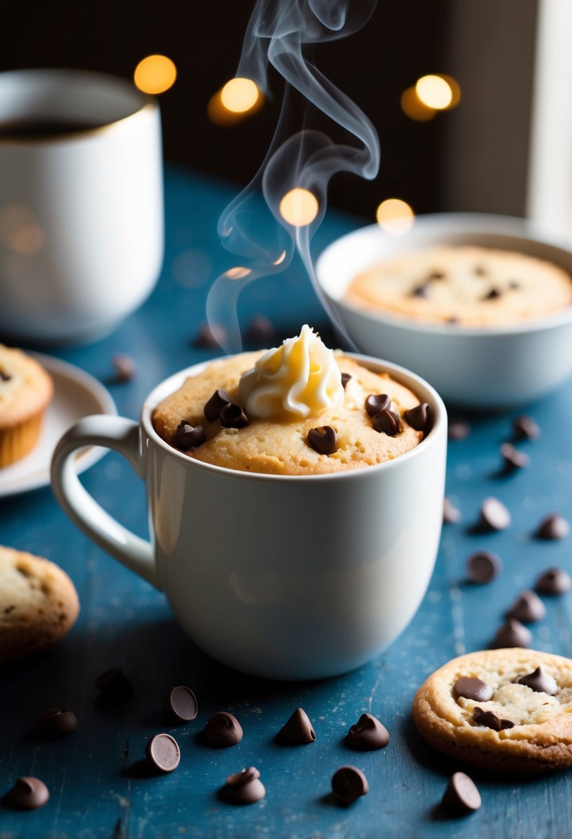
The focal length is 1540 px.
Q1. Longest visible extent of the mug handle? [millimeters]
A1. approximately 56 mm

Q2. Wider than 10 mm? I mean the mug handle. True or false?
A2. true

Q3. Estimate the white ceramic mug near column 273, row 544's real width, not how big it looks in the image. [millimeters]
A3. approximately 96 mm

Q4. how long is the mug cake near column 291, row 411
[millimeters]
A4. approximately 81 mm

Q5. teleop here, will the whipped cream swirl fit between the pads at 70 mm open? True or false?
A5. true

Q6. Guess how far the mug handle is from the lens. [millimeters]
A6. approximately 482 mm

Q7. How far into the scene is the whipped cream swirl, counting from the camera? [millimeters]
A7. approximately 447 mm

